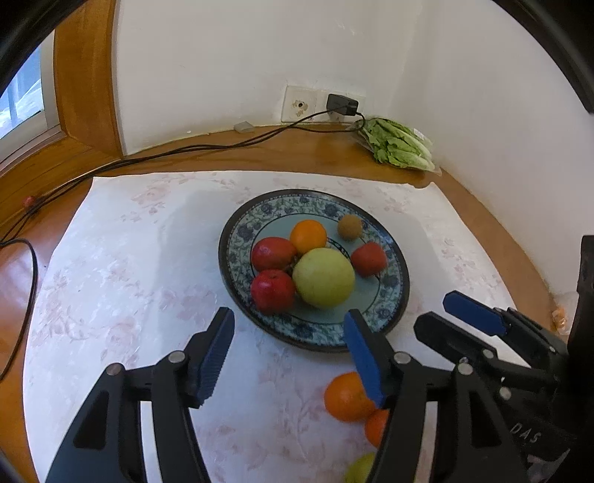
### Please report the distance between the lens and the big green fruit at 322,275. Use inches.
About 6.0 in.

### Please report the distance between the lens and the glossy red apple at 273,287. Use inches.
About 5.9 in.

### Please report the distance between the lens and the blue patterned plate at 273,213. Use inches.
About 9.1 in.

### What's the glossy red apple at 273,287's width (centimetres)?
About 3.1 cm.

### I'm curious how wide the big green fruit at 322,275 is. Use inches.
About 1.7 in.

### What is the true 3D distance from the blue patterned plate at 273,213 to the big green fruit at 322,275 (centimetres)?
About 10.4 cm.

